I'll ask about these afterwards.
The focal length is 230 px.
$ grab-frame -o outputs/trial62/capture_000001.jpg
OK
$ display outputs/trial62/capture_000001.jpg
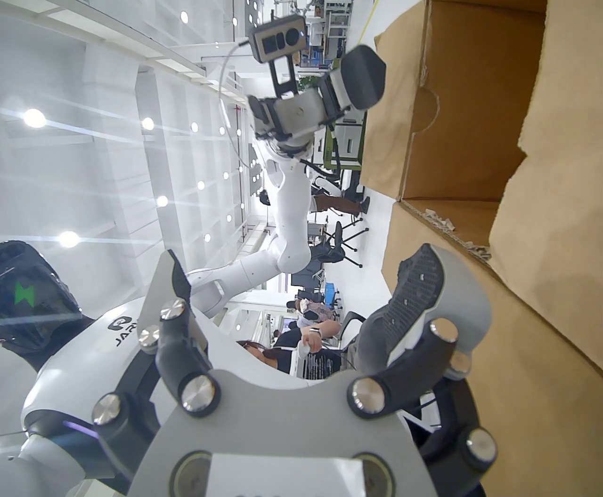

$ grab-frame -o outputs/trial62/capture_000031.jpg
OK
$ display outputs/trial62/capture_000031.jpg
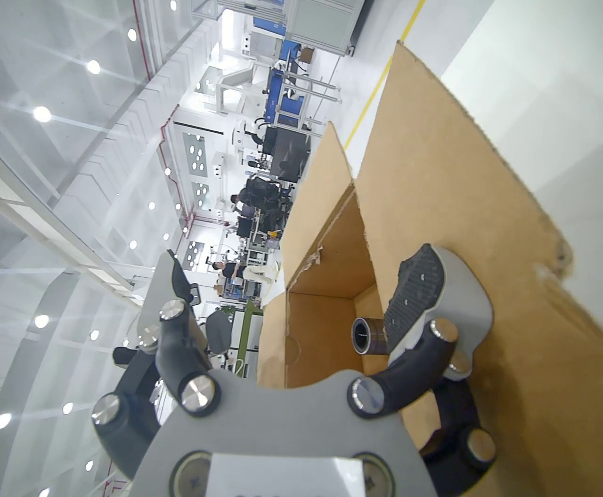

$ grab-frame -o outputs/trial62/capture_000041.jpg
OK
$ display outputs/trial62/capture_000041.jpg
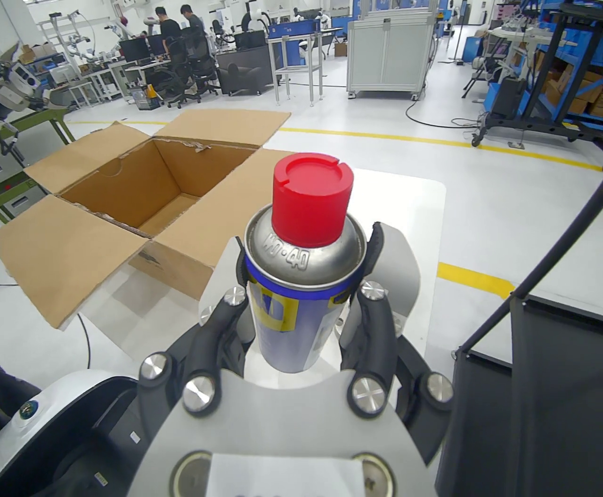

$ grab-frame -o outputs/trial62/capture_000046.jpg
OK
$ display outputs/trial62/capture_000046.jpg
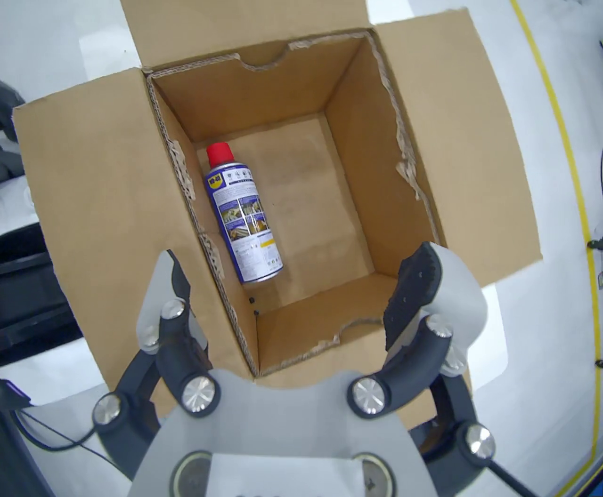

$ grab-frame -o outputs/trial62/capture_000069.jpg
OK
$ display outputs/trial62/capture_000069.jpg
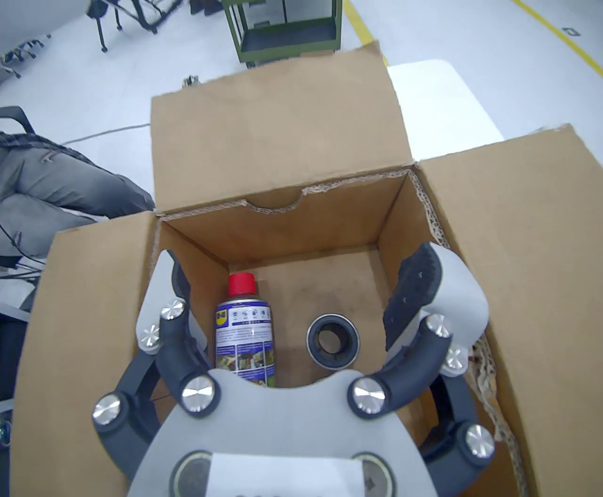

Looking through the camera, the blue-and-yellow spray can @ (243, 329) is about 24 cm away.
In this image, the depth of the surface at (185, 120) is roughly 21 cm.
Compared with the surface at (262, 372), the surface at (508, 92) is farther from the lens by 97 cm.
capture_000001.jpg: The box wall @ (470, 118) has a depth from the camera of 26 cm.
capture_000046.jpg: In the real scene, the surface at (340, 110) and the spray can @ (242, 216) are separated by 21 cm, point to point.
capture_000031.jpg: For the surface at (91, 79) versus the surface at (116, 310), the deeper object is the surface at (116, 310).
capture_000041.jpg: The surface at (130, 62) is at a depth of 373 cm.
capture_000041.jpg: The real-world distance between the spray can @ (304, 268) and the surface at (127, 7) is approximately 754 cm.
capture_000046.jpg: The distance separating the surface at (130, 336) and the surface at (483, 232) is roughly 36 cm.
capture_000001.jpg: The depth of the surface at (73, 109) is 315 cm.
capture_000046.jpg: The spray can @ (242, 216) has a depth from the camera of 29 cm.
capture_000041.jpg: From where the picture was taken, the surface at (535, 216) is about 120 cm away.
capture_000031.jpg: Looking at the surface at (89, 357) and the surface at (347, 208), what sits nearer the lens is the surface at (347, 208).
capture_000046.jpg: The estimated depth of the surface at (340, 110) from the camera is 32 cm.
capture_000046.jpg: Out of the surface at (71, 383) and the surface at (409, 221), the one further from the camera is the surface at (71, 383).
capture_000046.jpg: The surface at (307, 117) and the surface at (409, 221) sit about 23 cm from each other.
